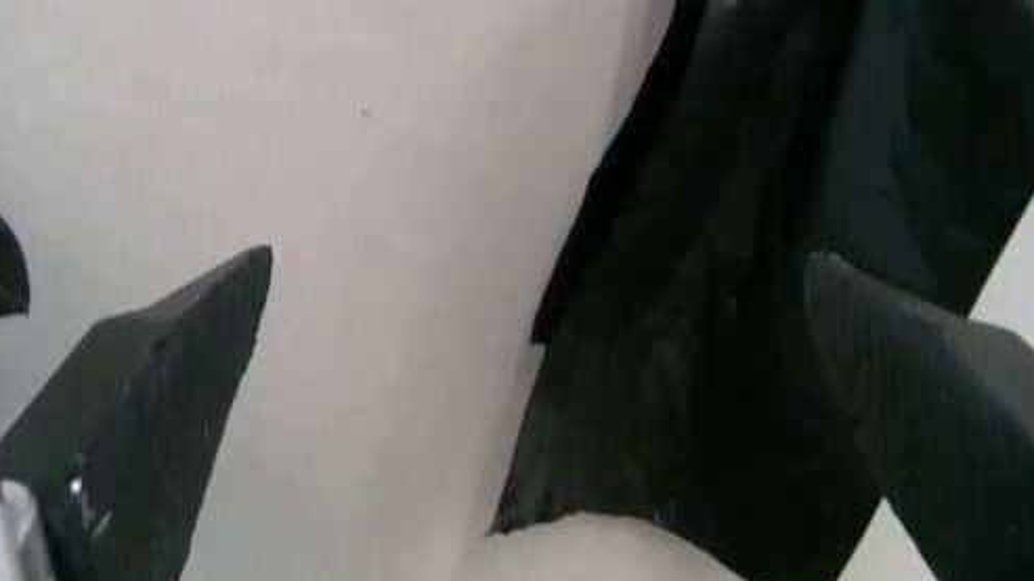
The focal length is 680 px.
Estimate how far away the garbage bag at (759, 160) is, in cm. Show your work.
True span ≈ 26.5 cm
Edges: (627, 116), (1003, 242)
Span in the image = √((1003 - 627)² + (242 - 116)²) = 397 px
Distance = focal length · true span / span in the image = 680 · 26.5 / 397 = 45.4 cm
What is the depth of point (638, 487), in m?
0.560
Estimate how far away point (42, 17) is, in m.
0.417
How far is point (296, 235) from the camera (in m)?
0.476
